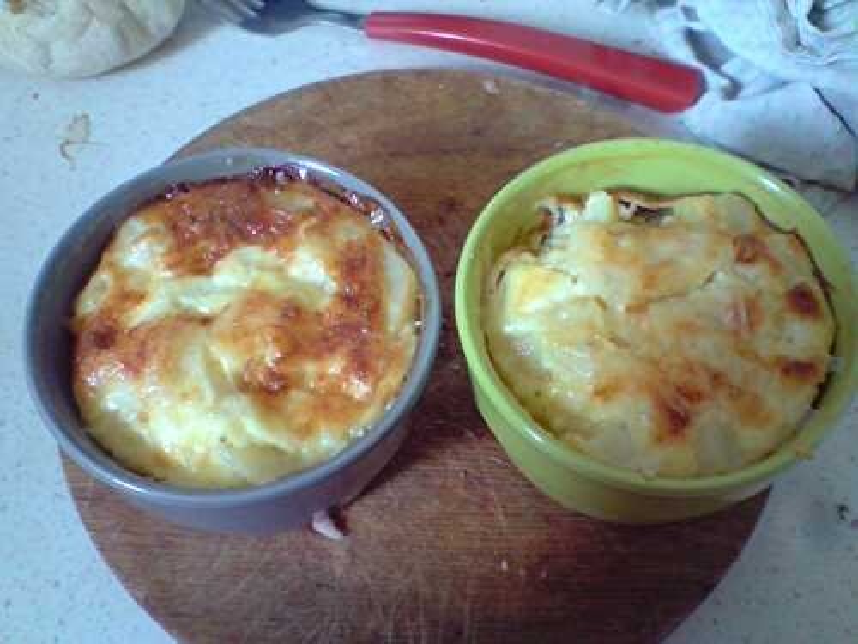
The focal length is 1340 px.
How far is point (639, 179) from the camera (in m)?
0.415
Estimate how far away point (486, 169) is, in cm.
47.1
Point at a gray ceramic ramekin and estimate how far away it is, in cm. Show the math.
Pixel: (210, 502)
Opposite edges: (45, 265), (381, 464)
Size in pixels = √((381 − 45)² + (464 − 265)²) = 391 px
Physical size ≈ 11.0 cm
Depth = focal length × physical size ÷ size in pixels = 1340 × 11.0 ÷ 391 = 37.7 cm
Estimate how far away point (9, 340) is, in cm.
46.8
